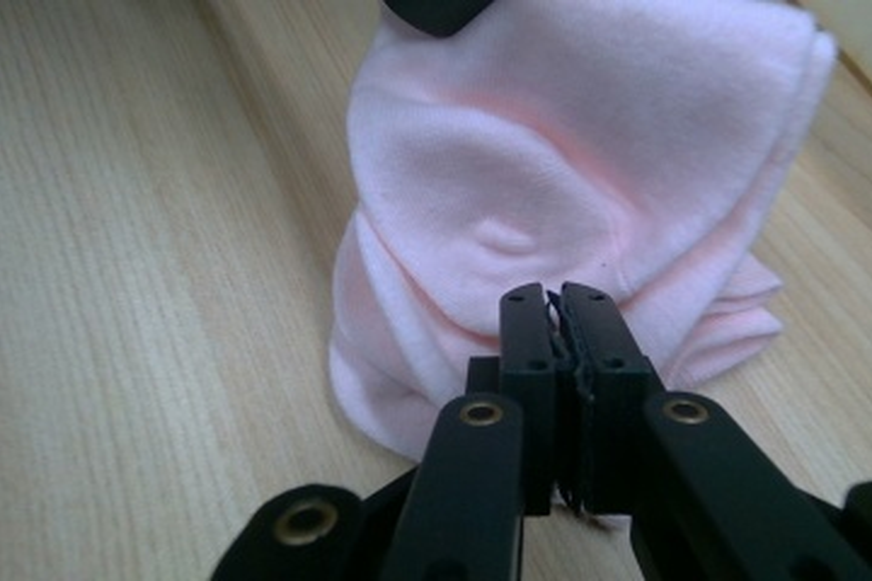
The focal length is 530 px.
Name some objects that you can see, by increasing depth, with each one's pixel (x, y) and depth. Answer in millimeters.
- black plastic part: [463, 507], 55 mm
- black plastic part: [614, 378], 76 mm
- black plastic part: [529, 364], 79 mm
- pink cloth: [638, 153], 99 mm

